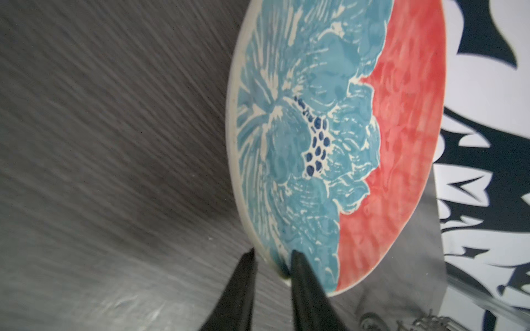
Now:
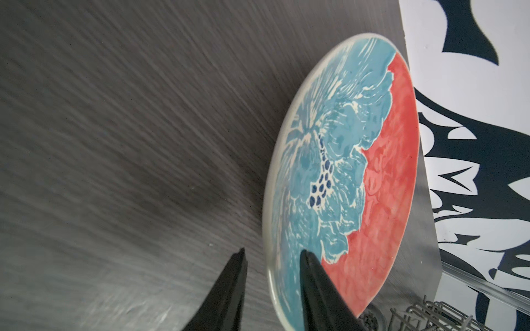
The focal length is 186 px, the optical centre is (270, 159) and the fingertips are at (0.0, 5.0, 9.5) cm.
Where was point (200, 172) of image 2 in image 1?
[202, 159]
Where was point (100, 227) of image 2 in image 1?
[91, 210]
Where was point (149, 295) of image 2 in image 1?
[141, 289]
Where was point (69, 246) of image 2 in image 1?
[55, 228]
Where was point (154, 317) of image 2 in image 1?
[146, 314]
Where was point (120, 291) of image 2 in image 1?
[110, 282]
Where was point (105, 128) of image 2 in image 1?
[101, 101]
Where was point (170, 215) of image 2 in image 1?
[168, 203]
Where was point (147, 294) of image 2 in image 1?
[139, 287]
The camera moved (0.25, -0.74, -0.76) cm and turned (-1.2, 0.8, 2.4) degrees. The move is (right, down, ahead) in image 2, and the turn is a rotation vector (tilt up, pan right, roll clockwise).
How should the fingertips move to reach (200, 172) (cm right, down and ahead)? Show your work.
In image 1: (202, 159)
Lens distortion: small
Without the rotation = (202, 159) rotated by (1.2, -0.8, -2.4) degrees = (199, 158)
Disparity in y = 158 − 172 = -14 px
Pixels from centre = 158 − 159 = -1 px
Depth = (focal length × move down − pixels from centre × move ahead) / disparity = (186 × (-0.74) − (-1) × (-0.76)) / (-14) = (-137.64 − 0.76) / (-14) = -138.4 / (-14) = 9.9 cm
Right of the camera = (x − centre x) × depth / focal length = (200 − 270) × 9.9 / 186 = -3.7 cm
Down from the camera = (y − centre y) × depth / focal length = (172 − 159) × 9.9 / 186 = 0.7 cm
From the fingertips = (right, down, depth) − fingertips = (-3.7, 0.7, 9.9) − (0.0, 5.0, 9.5) = (-3.7, -4.3, 0.4) cm
Between the fingers? no
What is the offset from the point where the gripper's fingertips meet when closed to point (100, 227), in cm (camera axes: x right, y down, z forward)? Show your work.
In image 1: (91, 210)
Lens distortion: small
Without the rotation = (91, 210) rotated by (1.2, -0.8, -2.4) degrees = (89, 214)
Disparity in y = 214 − 227 = -13 px
Pixels from centre = 214 − 159 = 55 px
Depth = (focal length × move down − pixels from centre × move ahead) / disparity = (186 × (-0.74) − 55 × (-0.76)) / (-13) = (-137.64 − (-41.8)) / (-13) = -95.84 / (-13) = 7.4 cm
Right of the camera = (x − centre x) × depth / focal length = (100 − 270) × 7.4 / 186 = -6.8 cm
Down from the camera = (y − centre y) × depth / focal length = (227 − 159) × 7.4 / 186 = 2.7 cm
From the fingertips = (right, down, depth) − fingertips = (-6.8, 2.7, 7.4) − (0.0, 5.0, 9.5) = (-6.8, -2.3, -2.1) cm
Between the fingers? no
